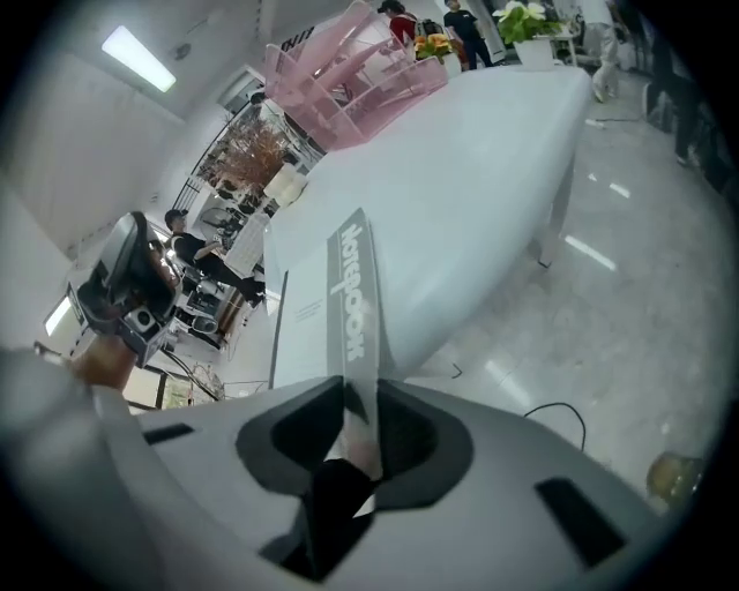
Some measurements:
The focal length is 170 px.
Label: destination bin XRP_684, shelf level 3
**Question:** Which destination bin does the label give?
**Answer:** Bin XRP_684

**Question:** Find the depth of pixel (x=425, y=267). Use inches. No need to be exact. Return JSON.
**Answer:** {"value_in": 4}

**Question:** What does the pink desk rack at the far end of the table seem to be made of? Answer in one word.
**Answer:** Plastic

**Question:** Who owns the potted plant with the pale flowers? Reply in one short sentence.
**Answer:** I can't tell from the photo who owns it.

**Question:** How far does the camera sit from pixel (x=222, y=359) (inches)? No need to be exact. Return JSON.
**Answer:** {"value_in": 108}

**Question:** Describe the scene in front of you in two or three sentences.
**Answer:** My gripper is over a white table, with a notebook between its jaws. Further along the table are a pink rack and some potted plants. Several people are standing around the bright room, which has a shiny, pale floor.

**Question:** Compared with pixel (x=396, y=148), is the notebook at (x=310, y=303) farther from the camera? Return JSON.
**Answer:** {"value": false}

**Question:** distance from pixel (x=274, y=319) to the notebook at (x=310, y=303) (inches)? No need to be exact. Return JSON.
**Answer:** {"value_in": 3}

